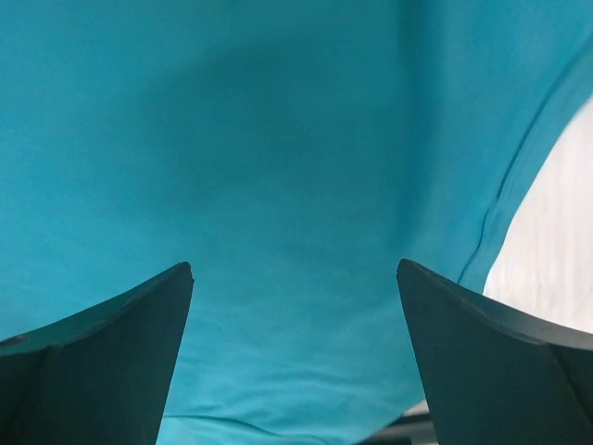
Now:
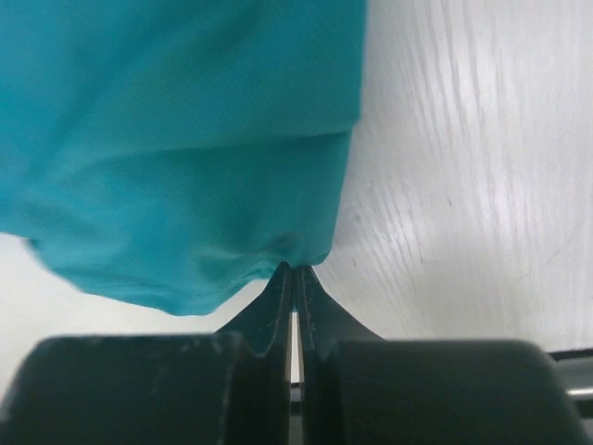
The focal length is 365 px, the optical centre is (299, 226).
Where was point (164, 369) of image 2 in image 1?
on the gripper
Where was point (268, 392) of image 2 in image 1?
on the gripper
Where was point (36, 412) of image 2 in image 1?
on the gripper
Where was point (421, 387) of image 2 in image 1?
on the gripper
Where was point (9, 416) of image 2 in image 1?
on the gripper
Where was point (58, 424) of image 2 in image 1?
on the gripper
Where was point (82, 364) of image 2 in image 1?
on the gripper
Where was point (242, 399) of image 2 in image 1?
on the gripper
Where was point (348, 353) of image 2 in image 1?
on the gripper
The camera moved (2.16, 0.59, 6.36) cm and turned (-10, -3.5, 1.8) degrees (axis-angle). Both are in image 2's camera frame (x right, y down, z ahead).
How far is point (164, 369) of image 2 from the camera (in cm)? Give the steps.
Same point in image 1: it moves with the camera, so can't triangulate
Estimated depth ~ 3.3 cm
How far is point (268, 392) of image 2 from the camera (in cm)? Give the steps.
Same point in image 1: it moves with the camera, so can't triangulate
Estimated depth ~ 5.4 cm
